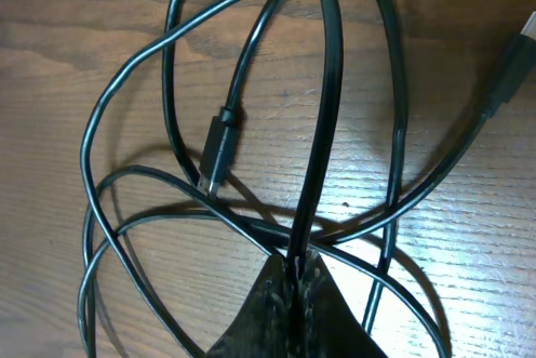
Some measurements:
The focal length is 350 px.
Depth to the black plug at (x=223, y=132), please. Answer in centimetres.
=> It's about 16 cm away.
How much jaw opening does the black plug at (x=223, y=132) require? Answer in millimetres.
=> Best guess: 13 mm.
